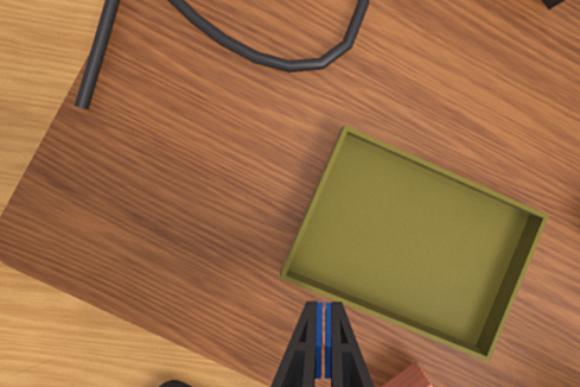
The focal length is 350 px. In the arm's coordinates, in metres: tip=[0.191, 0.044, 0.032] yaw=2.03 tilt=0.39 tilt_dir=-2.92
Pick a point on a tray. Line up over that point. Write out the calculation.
Tray: pixel (413, 245)
Going straight down, the gripper lands at: (317, 286)
Offset right in the image ≈ 0.047 m
Offset up in the image ≈ 0.021 m
Image right, in the arm's axes = (cos(yaw), sin(yaw)) = (cos(2.03), sin(2.03)) = (-0.443, 0.896)
Image up, in the arm's axes = (-sin(yaw), cos(yaw)) = (-0.896, -0.443)
Move = offset right × image right + offset up × image up = 0.047 × (-0.443, 0.896) + 0.021 × (-0.896, -0.443) = (-0.040, 0.033) m
Goal = tip + move = (0.191, 0.044) + (-0.040, 0.033) = (0.151, 0.077) m
Length of the move = √((-0.040)² + 0.033²) = 0.052 m
Lined up before moving (within 0.02 m)? 0.052 ≥ 0.02, so no
